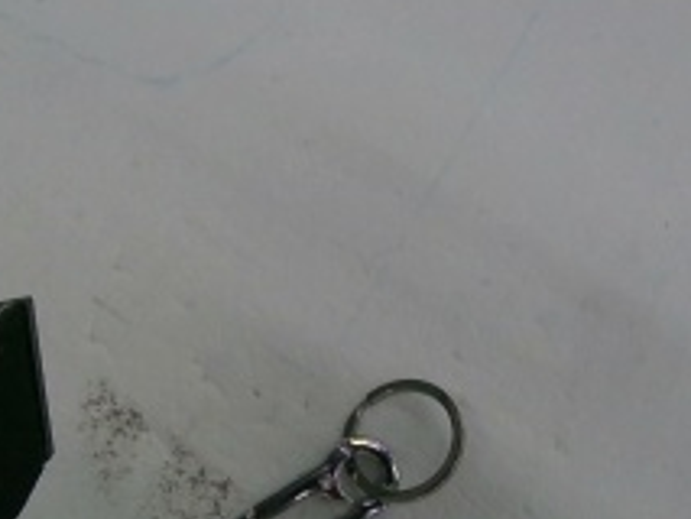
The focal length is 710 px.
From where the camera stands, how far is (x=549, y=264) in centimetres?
18.5

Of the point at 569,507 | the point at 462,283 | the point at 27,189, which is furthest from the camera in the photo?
the point at 27,189

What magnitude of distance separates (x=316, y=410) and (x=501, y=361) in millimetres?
47

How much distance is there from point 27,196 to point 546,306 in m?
0.149

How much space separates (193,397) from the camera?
0.178 m

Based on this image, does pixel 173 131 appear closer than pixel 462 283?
No

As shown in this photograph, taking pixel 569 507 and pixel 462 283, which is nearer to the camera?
pixel 569 507

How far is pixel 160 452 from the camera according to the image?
0.569ft

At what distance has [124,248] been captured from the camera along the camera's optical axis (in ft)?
0.641

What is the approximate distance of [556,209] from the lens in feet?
0.624

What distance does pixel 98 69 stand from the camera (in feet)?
0.718

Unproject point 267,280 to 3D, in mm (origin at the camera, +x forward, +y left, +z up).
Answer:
(189, 21, -6)

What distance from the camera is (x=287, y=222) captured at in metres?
0.195

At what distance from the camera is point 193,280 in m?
0.190

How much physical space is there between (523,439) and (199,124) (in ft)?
0.411

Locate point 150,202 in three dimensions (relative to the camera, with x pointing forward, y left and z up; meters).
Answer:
(0.200, 0.056, 0.016)

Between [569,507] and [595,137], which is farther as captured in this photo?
[595,137]

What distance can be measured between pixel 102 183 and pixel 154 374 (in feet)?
0.199

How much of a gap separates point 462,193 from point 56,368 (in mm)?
119

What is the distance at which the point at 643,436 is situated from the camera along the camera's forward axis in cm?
16.7

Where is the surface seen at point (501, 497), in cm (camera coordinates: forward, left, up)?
(16.4, -3.6, -5.6)

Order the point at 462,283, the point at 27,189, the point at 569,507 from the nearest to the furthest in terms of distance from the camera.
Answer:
the point at 569,507 < the point at 462,283 < the point at 27,189
